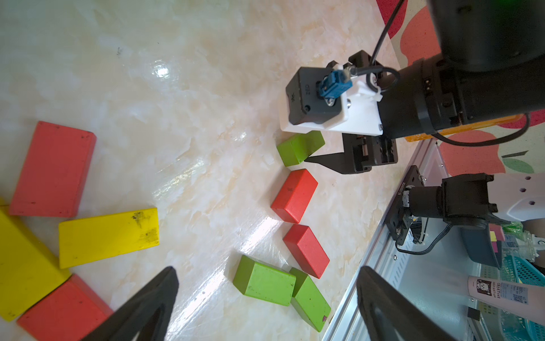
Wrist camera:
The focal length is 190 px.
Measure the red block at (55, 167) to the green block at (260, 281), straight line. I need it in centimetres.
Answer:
18.8 cm
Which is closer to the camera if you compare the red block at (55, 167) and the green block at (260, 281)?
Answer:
The red block
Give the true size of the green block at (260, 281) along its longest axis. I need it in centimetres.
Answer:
6.6 cm
